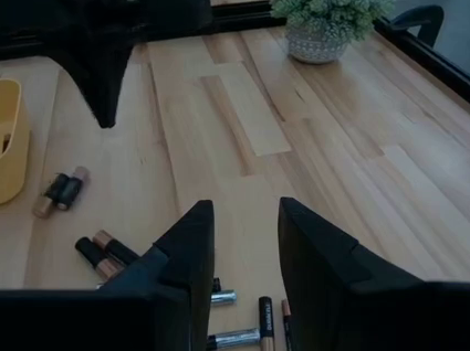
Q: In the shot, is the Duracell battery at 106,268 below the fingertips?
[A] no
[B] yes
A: [B] yes
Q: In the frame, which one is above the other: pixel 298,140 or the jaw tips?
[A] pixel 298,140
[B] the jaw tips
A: [A] pixel 298,140
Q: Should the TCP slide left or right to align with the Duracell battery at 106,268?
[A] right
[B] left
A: [B] left
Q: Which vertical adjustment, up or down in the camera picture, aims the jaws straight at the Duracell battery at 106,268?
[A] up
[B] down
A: [B] down
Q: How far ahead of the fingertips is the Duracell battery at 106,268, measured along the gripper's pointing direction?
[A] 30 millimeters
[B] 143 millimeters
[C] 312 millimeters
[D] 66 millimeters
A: [B] 143 millimeters
